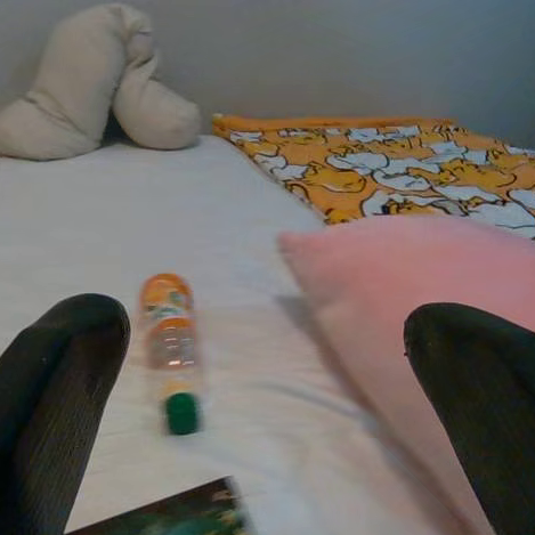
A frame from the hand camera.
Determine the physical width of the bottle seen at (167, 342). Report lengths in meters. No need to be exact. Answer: 0.05 meters wide.
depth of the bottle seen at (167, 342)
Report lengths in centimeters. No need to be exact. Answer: Maybe 42 centimeters.
